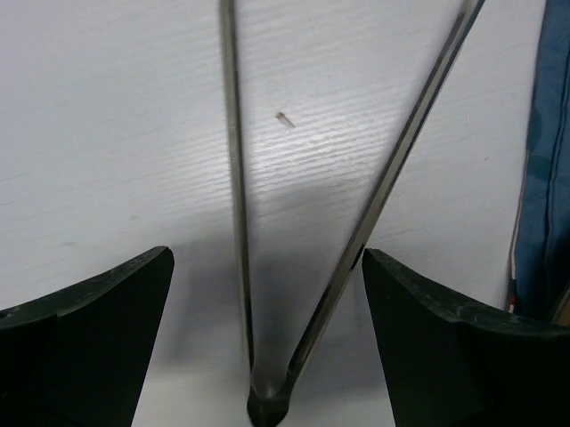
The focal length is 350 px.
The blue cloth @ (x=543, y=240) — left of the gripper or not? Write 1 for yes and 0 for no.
0
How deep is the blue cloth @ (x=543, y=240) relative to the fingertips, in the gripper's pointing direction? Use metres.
~0.014 m.
